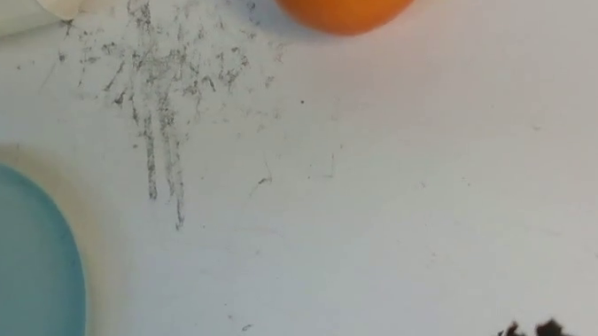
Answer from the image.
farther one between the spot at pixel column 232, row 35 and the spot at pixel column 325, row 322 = spot at pixel column 232, row 35
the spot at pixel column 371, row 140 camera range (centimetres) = 41
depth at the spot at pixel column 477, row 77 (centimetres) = 41
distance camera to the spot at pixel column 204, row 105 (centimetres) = 44
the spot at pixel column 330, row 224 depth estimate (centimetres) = 40
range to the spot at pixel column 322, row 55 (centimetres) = 43
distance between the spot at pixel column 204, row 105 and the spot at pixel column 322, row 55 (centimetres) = 7
